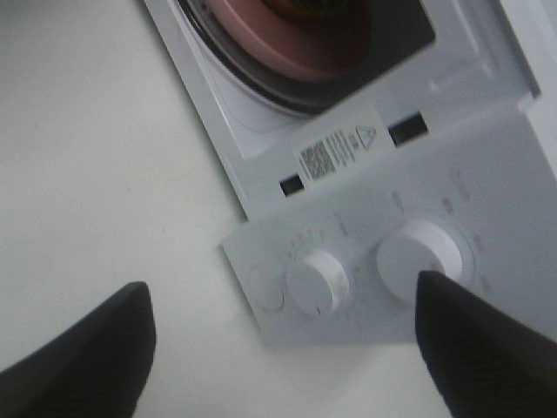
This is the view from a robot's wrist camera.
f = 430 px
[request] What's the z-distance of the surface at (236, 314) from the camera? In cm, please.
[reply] 34.5cm.
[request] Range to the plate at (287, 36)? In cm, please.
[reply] 37.5cm.
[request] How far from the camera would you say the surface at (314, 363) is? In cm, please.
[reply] 38.5cm.
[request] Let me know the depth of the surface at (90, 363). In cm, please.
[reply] 9.0cm.
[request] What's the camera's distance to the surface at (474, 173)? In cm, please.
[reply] 19.1cm.
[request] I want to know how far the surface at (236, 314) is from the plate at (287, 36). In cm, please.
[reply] 23.6cm.
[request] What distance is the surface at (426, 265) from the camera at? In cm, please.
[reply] 20.4cm.
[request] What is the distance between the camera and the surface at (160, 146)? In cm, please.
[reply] 33.8cm.
